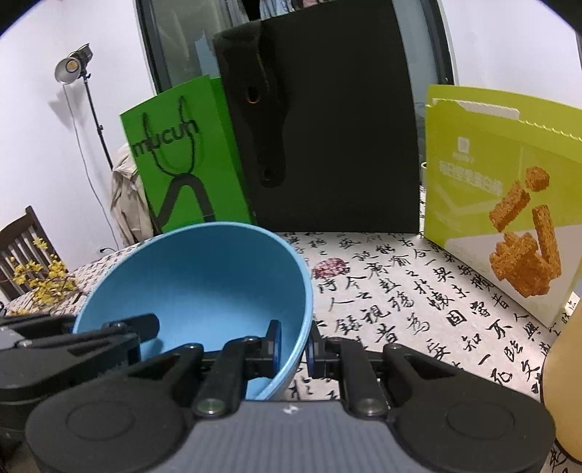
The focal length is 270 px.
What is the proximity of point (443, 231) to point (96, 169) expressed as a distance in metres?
2.003

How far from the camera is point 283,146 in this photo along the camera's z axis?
361 millimetres

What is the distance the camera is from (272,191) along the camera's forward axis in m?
0.412

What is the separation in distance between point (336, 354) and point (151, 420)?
71 millimetres

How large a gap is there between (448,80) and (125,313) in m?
2.750

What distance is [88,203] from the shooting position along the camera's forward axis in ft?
4.664

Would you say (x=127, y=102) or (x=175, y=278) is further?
(x=127, y=102)

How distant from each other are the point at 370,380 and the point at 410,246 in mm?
313

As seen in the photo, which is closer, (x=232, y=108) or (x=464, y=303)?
(x=464, y=303)

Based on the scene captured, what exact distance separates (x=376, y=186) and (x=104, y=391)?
365 millimetres

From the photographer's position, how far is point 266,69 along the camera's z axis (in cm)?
29.6

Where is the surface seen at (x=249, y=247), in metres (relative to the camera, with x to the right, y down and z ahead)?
(-0.028, -0.010, 0.177)

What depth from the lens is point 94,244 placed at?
143.4 centimetres

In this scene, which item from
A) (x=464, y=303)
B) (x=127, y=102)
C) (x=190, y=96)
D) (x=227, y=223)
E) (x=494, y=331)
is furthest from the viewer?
(x=127, y=102)

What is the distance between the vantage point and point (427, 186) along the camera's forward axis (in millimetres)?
306

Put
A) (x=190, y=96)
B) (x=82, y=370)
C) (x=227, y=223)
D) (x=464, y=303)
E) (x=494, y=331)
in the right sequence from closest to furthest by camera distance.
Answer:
1. (x=82, y=370)
2. (x=227, y=223)
3. (x=494, y=331)
4. (x=464, y=303)
5. (x=190, y=96)

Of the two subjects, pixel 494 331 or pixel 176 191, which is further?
pixel 176 191

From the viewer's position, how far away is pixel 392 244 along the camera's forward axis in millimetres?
356

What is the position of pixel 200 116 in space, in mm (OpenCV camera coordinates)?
(-138, -222, 351)

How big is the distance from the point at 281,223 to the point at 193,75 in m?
1.810

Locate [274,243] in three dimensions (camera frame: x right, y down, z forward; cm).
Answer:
(-1.1, -1.1, 16.1)

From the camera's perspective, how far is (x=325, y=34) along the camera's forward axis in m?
0.244

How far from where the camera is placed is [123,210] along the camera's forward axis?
42.49 inches
